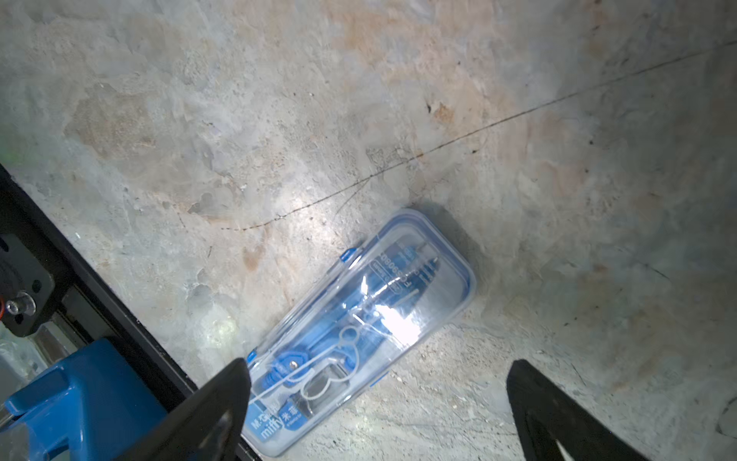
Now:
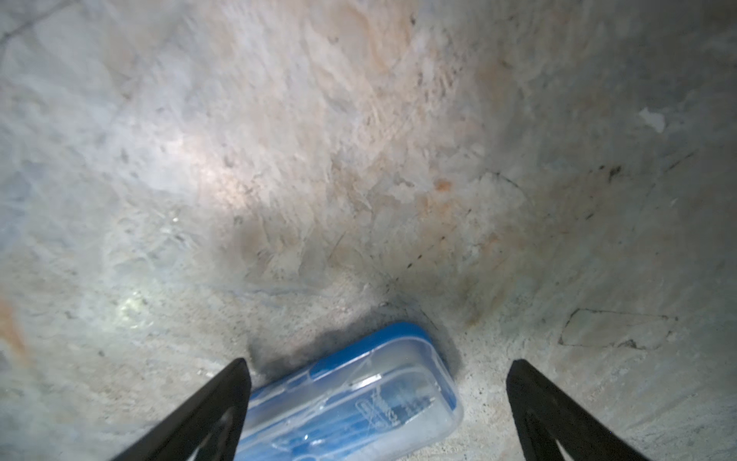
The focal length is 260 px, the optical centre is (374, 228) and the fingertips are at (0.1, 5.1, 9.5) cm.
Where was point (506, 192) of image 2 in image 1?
[654, 279]
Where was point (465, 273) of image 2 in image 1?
[614, 339]
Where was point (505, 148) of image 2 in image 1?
[653, 248]
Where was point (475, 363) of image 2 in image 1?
[621, 428]
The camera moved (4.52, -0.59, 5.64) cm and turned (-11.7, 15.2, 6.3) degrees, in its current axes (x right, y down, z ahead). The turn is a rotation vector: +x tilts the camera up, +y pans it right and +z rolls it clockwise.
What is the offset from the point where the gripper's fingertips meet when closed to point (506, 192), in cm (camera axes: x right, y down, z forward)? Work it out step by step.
Match in image 1: (654, 279)
Lens distortion: small, but non-square pixels can throw off triangulation
Depth by eye: about 8.7 cm
Right of the camera = (x - centre x) * depth / focal length = (506 - 374) * 8.7 / 260 = 4.4 cm
Down from the camera = (y - centre y) * depth / focal length = (192 - 228) * 8.7 / 260 = -1.2 cm
From the fingertips = (right, down, depth) - fingertips = (4.4, -1.2, 8.7) - (0.1, 5.1, 9.5) = (4.3, -6.3, -0.8) cm
Between the fingers? no
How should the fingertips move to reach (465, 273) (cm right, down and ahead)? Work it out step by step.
Match in image 1: (614, 339)
Lens distortion: small
With the camera's turn undone = (614, 339) rotated by (11.7, -15.2, -6.3) degrees = (507, 250)
Disparity in x = 507 - 465 = 42 px
Pixels from centre = 507 - 374 = 133 px
Depth = (focal length * move right - pixels from centre * move ahead) / disparity = (260 * 4.52 - 133 * 5.64) / 42 = (1175.2 - 750.12) / 42 = 425.08 / 42 = 10.1 cm
Right of the camera = (x - centre x) * depth / focal length = (465 - 374) * 10.1 / 260 = 3.5 cm
Down from the camera = (y - centre y) * depth / focal length = (273 - 228) * 10.1 / 260 = 1.7 cm
From the fingertips = (right, down, depth) - fingertips = (3.5, 1.7, 10.1) - (0.1, 5.1, 9.5) = (3.4, -3.4, 0.6) cm
Between the fingers? no
